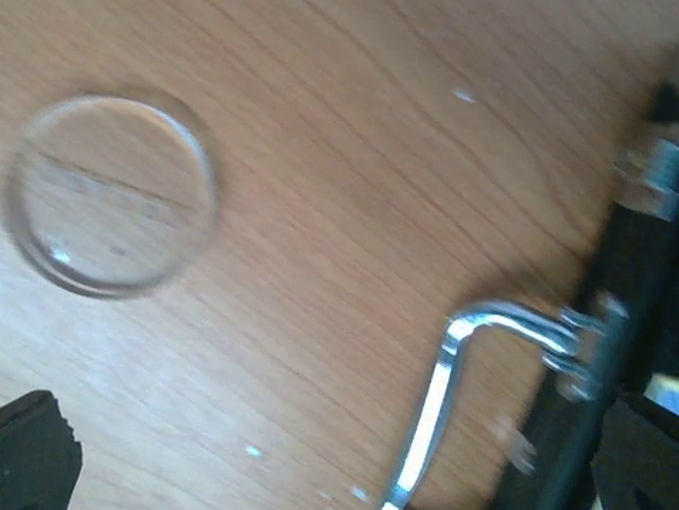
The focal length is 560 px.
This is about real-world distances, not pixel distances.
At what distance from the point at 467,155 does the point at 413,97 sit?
0.03m

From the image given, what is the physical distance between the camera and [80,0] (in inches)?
6.13

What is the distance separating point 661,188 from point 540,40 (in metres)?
0.06

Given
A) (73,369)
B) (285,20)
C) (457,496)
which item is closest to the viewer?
(285,20)

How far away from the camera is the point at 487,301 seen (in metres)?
0.18

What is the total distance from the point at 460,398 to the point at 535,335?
0.04 meters

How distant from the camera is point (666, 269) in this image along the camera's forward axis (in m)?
0.16

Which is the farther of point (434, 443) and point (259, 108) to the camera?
point (434, 443)

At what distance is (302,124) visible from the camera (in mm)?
171

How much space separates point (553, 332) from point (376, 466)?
0.08 metres

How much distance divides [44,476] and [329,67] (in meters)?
0.13

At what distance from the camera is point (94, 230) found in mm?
173

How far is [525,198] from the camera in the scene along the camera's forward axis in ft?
0.60

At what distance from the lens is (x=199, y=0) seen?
0.16m

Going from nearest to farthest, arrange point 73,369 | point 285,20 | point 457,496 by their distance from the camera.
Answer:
1. point 285,20
2. point 73,369
3. point 457,496

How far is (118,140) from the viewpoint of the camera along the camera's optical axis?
16.7 cm

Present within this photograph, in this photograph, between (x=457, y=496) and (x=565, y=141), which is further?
(x=457, y=496)

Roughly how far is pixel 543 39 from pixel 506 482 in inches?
5.95

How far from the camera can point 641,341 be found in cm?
16.4

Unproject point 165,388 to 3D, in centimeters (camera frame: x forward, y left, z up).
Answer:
(18.9, 5.9, -4.5)

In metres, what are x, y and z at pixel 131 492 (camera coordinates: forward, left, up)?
(0.197, 0.073, -0.083)

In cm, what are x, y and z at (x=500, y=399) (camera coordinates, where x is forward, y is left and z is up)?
(20.2, -5.7, -5.1)
